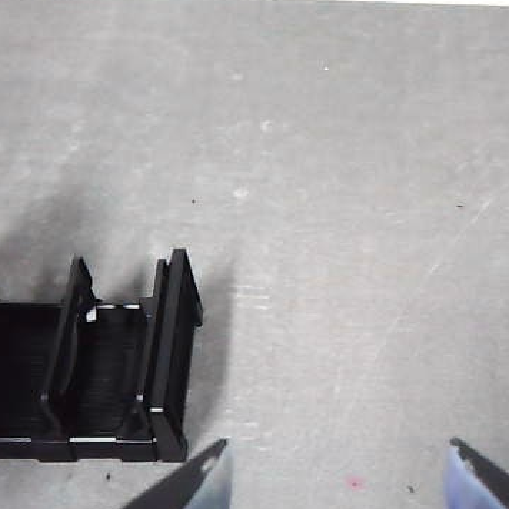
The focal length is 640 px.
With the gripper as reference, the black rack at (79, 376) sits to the left.
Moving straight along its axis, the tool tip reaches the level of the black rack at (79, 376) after 28.5cm.
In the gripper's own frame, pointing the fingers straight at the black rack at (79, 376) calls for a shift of 17.7cm to the left and 11.6cm down.
